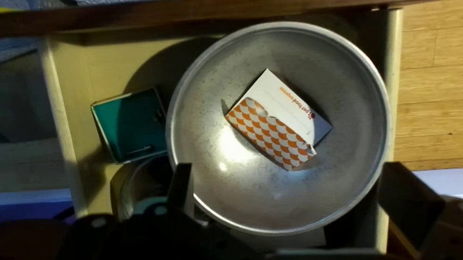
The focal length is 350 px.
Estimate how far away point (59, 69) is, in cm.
29.7
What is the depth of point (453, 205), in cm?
11.7
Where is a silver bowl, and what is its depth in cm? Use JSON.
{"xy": [219, 174], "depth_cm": 36.1}
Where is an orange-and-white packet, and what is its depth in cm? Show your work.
Pixel: (275, 121)
Edge pixels: (257, 148), (302, 99)
Apparent span = √((302 - 257)² + (148 - 99)²) = 67 px
Physical span ≈ 7.0 cm
Distance = focal length · physical span / apparent span = 350 · 7.0 / 67 = 36.6 cm
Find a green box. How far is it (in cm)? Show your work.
Pixel: (130, 125)
Edge pixels: (124, 95), (140, 159)
Apparent span = √((140 - 124)² + (159 - 95)²) = 66 px
Physical span ≈ 7.1 cm
Distance = focal length · physical span / apparent span = 350 · 7.1 / 66 = 37.7 cm
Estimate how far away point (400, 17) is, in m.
0.28
